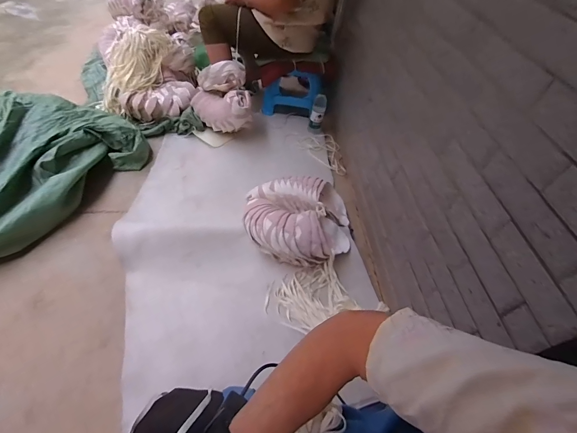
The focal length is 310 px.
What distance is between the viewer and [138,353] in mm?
850

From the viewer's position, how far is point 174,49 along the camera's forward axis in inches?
57.76

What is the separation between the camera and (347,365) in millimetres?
311

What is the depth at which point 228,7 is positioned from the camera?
1.279 m

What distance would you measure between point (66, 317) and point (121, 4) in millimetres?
1774

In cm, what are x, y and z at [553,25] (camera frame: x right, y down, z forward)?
(40.3, -29.0, 46.8)

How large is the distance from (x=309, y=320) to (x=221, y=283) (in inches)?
12.38

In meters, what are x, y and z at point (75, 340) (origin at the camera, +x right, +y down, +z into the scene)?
(-0.592, 0.345, 0.856)

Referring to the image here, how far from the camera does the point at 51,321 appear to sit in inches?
35.61

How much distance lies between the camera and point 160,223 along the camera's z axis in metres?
1.097

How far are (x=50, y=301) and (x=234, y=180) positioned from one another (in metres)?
0.754

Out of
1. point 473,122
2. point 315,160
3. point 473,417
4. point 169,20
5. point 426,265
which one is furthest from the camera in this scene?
point 169,20

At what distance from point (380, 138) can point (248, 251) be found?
60.7cm

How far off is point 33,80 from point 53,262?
1.247 meters

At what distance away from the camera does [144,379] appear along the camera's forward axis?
814 millimetres

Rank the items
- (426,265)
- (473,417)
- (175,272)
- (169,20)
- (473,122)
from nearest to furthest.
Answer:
(473,417)
(473,122)
(426,265)
(175,272)
(169,20)

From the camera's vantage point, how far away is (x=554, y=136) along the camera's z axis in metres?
0.474

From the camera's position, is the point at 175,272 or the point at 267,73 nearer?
the point at 175,272

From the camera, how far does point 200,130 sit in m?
1.468

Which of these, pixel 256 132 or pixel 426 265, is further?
pixel 256 132

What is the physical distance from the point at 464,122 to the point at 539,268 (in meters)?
0.339

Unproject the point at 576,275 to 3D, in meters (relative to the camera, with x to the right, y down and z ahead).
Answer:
(0.401, 0.083, 0.429)

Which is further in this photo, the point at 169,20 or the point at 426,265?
the point at 169,20
